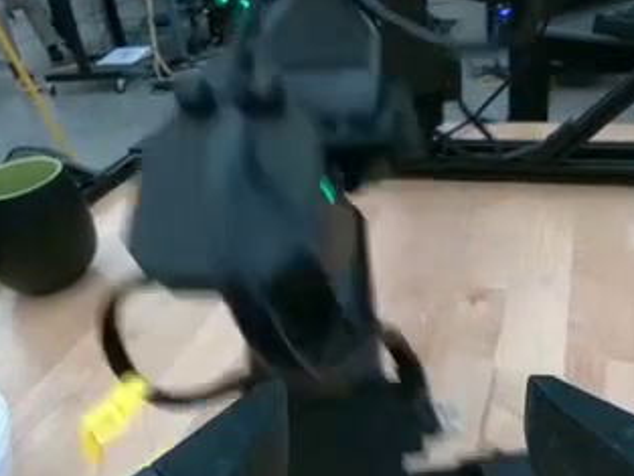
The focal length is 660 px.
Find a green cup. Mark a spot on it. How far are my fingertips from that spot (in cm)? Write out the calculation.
Where the fingertips would meet: at (402, 399), depth ≈ 11.0 cm
Green cup: at (37, 219), depth ≈ 56.4 cm
Ahead = object depth - fingertip depth = 56.4 - 11.0 = 45.4 cm
Right of the fingertips ≈ -27.3 cm
Down from the fingertips ≈ -7.5 cm
Total distance = √(ahead² + right² + down²) = √(45.4² + (-27.3)² + (-7.5)²) = 53.5 cm
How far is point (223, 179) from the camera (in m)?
0.189
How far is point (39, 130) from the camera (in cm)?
383.4
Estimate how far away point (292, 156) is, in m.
0.199
